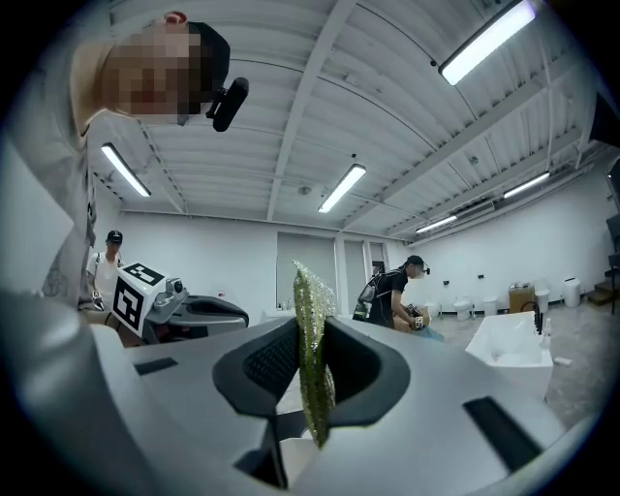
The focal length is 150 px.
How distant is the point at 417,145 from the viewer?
4.961 ft

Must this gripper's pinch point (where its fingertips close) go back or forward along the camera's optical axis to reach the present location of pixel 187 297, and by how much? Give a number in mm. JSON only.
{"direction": "forward", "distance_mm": 81}

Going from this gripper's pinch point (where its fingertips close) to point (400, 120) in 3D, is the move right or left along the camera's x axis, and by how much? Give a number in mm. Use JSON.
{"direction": "right", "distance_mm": 989}

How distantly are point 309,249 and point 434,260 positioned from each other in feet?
13.523

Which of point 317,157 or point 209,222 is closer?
point 317,157

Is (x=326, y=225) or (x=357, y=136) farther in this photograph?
(x=326, y=225)

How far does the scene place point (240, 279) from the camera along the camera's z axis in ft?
9.240

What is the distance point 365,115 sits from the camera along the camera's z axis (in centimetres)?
122.5

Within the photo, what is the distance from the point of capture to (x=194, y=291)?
238.0 cm

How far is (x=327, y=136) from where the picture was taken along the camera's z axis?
4.947 ft

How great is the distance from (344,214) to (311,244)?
1117 millimetres

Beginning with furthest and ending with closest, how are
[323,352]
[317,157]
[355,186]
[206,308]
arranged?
[355,186] > [317,157] > [206,308] > [323,352]

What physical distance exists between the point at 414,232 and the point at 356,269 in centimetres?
245.4

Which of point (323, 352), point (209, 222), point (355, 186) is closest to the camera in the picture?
point (323, 352)

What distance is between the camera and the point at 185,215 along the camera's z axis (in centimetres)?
266.1

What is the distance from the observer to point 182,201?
240.7 cm

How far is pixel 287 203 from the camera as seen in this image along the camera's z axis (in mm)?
2954

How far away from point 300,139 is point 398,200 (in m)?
2.356

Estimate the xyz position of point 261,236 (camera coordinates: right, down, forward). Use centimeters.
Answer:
(-120.2, -22.2, 322.9)

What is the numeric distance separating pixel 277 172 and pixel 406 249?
5.135 metres

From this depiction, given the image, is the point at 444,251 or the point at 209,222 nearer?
the point at 209,222

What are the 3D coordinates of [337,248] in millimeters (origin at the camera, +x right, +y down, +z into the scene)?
(650, 52, 3974)

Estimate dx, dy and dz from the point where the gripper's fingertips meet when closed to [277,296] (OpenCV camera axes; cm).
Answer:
(-78.1, 104.1, 293.8)

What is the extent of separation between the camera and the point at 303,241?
3674mm

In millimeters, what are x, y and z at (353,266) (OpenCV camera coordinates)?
(1138, 589, 4153)

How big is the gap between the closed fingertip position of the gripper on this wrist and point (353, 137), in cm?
203.1

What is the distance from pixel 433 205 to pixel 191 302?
4320 mm
